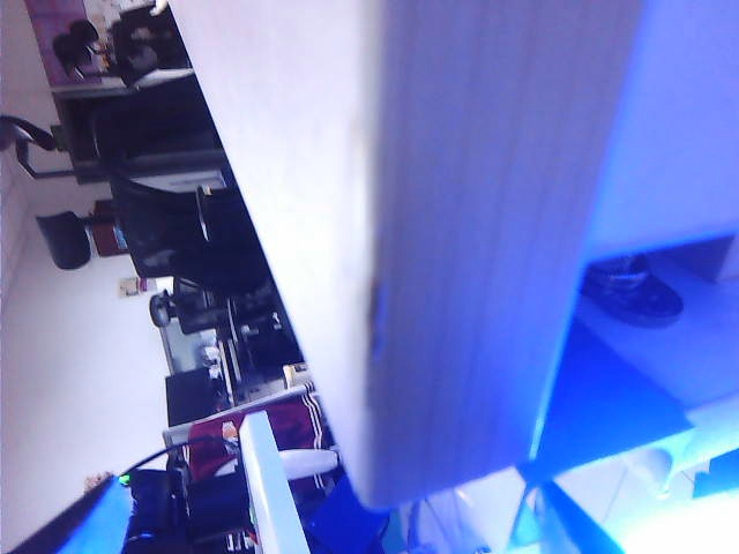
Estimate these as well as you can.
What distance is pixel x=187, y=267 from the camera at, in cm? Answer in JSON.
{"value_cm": 181.4}
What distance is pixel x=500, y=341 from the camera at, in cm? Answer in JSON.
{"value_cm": 6.5}
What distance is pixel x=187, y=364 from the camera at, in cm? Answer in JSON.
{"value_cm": 374.2}
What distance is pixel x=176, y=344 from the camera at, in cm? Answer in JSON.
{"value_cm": 367.0}
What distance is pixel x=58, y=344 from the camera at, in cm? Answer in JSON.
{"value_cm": 376.0}
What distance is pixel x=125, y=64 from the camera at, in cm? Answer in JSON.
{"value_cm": 204.5}
